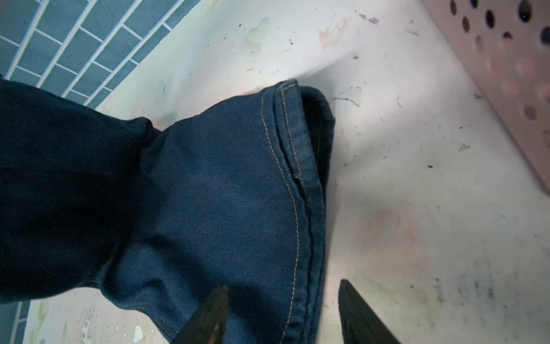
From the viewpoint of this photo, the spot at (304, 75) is 19.4 centimetres away.
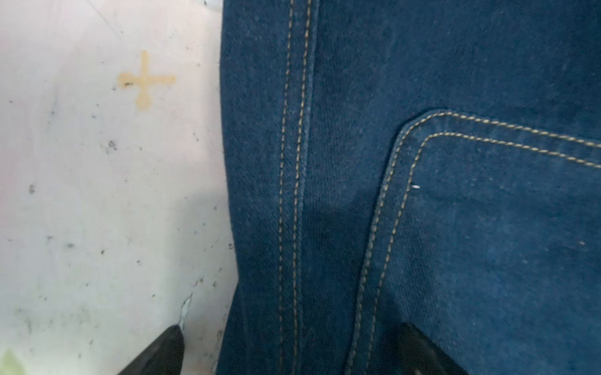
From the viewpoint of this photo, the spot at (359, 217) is 9.4 centimetres away.
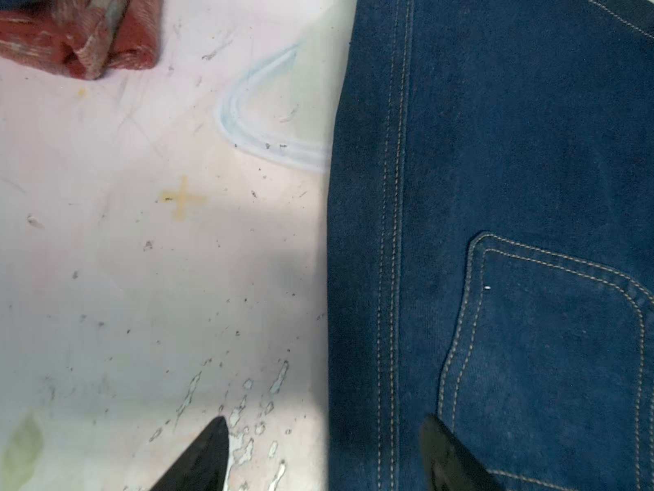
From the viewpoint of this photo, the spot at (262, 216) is 15.9 centimetres away.
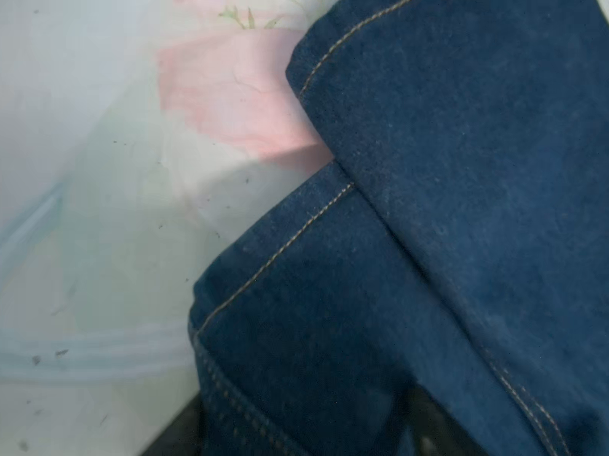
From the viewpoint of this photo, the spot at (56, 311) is 10.6 centimetres away.
